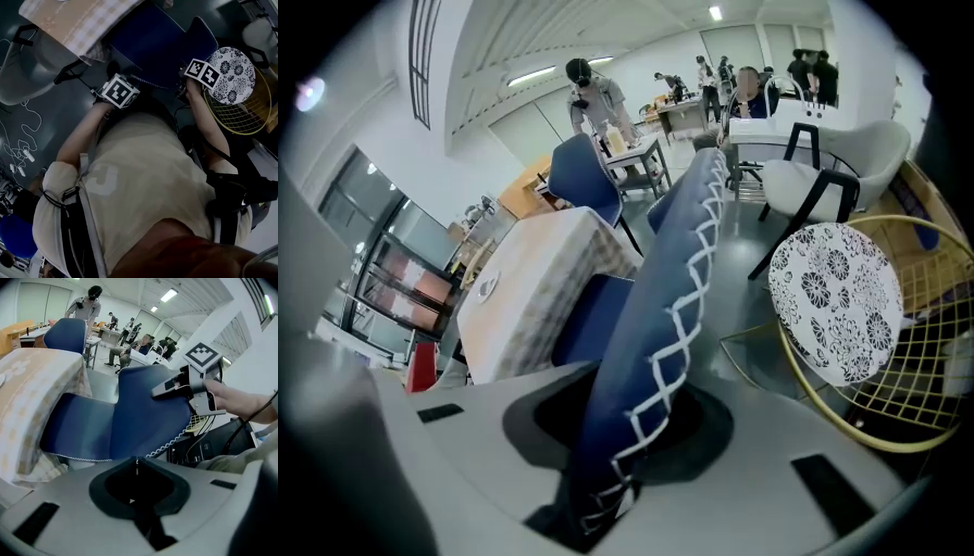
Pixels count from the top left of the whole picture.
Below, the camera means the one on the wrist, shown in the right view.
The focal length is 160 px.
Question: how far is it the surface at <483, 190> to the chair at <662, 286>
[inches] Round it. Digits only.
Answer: 191

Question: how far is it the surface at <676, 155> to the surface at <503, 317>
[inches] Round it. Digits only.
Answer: 126

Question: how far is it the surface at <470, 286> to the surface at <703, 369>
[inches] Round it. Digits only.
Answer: 56

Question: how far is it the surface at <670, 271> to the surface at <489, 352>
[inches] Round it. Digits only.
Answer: 20

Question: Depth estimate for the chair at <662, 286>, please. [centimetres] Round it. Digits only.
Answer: 6

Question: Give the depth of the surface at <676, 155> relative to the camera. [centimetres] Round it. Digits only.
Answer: 229

